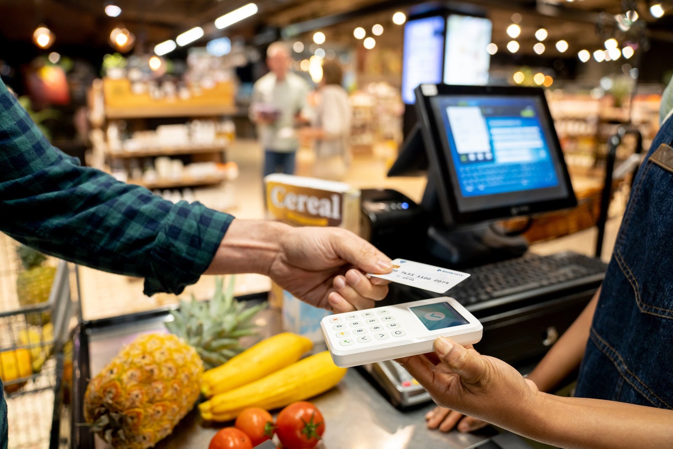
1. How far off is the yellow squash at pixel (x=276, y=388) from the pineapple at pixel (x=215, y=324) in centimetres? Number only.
14.7
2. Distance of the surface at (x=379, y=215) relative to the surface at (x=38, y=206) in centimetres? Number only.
48.4
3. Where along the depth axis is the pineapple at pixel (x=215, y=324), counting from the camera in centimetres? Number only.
91.3
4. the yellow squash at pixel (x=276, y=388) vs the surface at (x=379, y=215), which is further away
surface at (x=379, y=215)
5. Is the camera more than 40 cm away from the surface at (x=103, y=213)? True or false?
true
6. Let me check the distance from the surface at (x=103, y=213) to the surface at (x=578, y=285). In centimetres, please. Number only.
71.3
